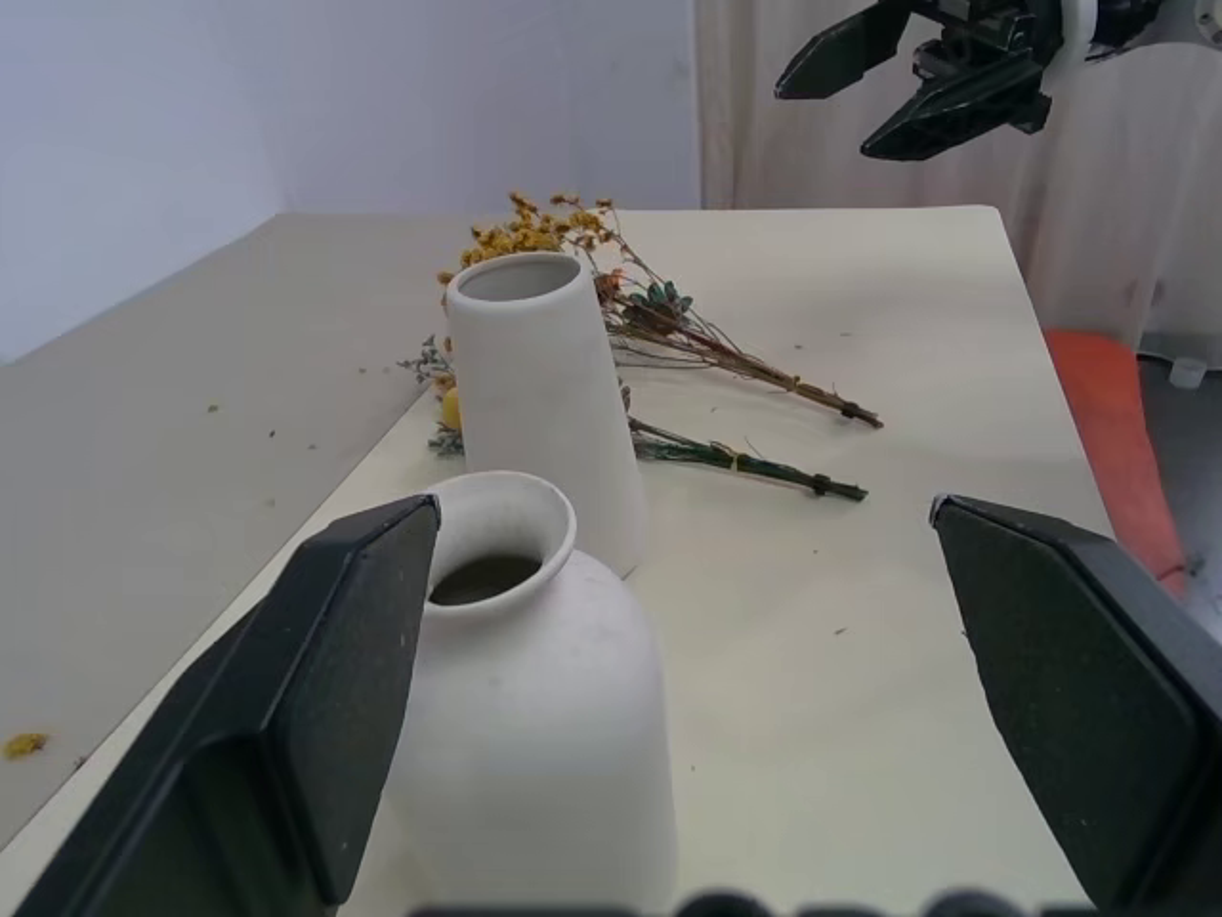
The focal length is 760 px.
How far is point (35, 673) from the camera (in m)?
0.33
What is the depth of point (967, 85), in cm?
29.6
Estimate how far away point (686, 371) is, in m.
0.49
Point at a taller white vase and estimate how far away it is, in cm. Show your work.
Position in the image: (545, 415)
Edge pixels: (465, 439), (621, 402)
Size in pixels = √((621 − 465)² + (439 − 402)²) = 160 px
Actual size ≈ 6.4 cm
Distance = focal length × actual size ÷ size in pixels = 760 × 6.4 ÷ 160 = 30.4 cm
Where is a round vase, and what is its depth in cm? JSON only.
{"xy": [527, 788], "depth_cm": 16.4}
